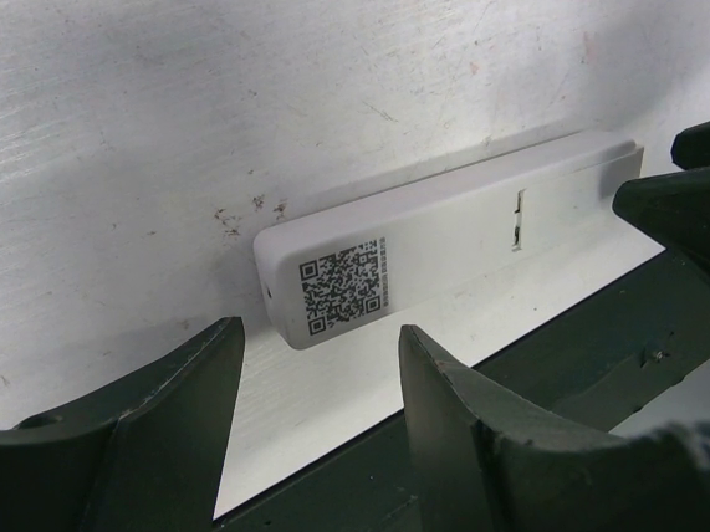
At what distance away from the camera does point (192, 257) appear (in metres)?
0.142

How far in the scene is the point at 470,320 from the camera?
21.8 centimetres

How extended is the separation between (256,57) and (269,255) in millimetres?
52

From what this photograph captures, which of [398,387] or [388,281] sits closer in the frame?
[388,281]

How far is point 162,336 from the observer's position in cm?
14.7

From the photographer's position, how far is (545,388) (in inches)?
10.75

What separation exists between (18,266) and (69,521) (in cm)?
8.4

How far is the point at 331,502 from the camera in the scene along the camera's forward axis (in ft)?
0.734

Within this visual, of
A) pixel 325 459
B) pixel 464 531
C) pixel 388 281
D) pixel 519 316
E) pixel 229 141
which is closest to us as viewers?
pixel 464 531

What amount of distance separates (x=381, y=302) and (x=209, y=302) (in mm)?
54

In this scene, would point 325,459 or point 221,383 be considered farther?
point 325,459

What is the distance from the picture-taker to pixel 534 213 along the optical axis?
0.174 metres

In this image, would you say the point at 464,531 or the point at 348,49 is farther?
the point at 348,49

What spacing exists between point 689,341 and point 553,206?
241mm

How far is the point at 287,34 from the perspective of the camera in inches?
5.10

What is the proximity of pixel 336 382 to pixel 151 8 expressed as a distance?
0.457 ft

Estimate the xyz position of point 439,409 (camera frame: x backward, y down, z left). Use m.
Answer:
(-0.094, 0.028, -0.016)

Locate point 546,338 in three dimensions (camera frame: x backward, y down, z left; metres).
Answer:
(-0.255, 0.038, -0.099)

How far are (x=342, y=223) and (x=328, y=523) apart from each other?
161 mm

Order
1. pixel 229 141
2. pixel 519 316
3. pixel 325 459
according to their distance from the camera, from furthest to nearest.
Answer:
pixel 519 316 > pixel 325 459 > pixel 229 141

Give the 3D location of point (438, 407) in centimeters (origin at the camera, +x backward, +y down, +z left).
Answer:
(-9.4, 2.7, -1.6)

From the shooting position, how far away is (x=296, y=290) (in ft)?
0.460

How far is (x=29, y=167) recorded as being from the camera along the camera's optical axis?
112mm
